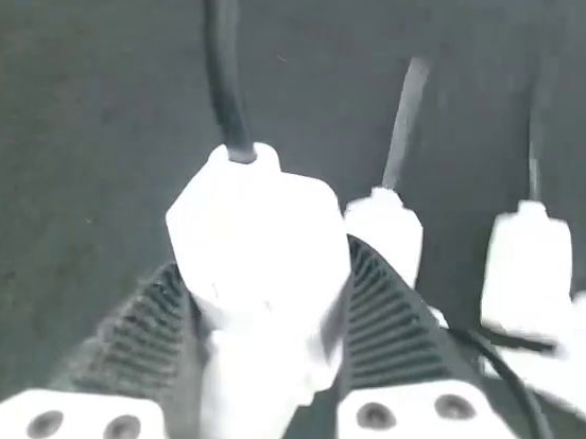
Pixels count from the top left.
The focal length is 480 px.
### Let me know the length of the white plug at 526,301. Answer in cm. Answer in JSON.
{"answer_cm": 6.2}

